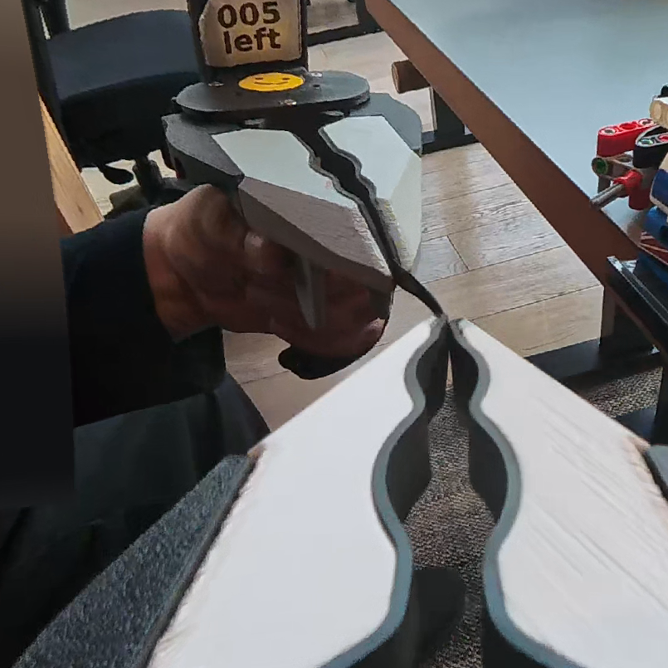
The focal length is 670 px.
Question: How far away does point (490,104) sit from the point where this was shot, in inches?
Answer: 13.7 inches

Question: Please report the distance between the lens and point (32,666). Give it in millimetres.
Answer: 71 millimetres

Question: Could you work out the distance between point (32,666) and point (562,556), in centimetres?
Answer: 5.7 centimetres

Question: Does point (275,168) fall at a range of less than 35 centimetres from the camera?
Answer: Yes

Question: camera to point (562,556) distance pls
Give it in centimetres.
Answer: 7.4 centimetres

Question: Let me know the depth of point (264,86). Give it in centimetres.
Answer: 28.5 centimetres

